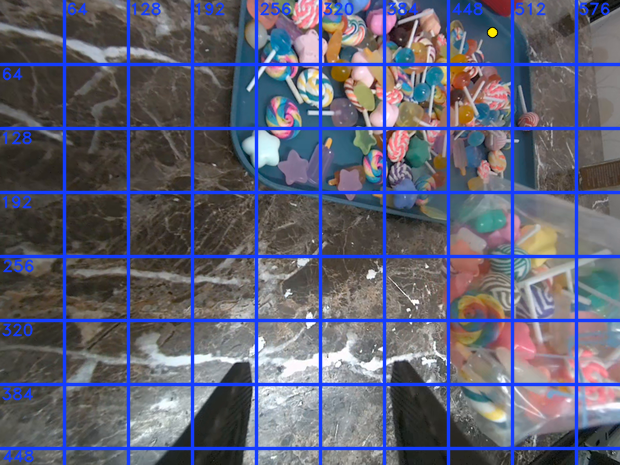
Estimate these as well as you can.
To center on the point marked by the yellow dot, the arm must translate right.
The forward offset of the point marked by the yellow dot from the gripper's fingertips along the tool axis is 34 cm.
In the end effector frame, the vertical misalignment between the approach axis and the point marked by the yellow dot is 14 cm up.
